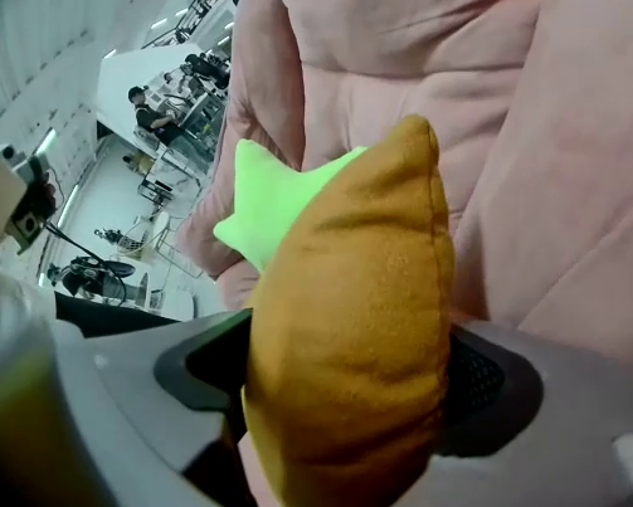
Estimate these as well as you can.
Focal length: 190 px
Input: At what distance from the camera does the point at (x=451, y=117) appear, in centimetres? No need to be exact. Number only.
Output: 11
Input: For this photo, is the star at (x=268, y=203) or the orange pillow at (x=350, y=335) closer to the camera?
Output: orange pillow
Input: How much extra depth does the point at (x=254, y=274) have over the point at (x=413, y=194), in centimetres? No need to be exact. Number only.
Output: 43
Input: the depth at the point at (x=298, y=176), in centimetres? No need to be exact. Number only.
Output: 28
